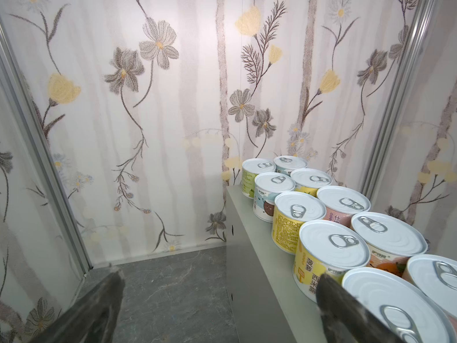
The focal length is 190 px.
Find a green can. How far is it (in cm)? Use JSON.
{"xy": [256, 166], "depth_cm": 42.9}
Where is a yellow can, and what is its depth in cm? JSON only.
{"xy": [298, 208], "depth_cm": 29.5}
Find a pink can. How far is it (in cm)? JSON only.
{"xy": [344, 201], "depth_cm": 30.8}
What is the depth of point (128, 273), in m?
0.68
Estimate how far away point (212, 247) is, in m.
0.79
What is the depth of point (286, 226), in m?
0.28
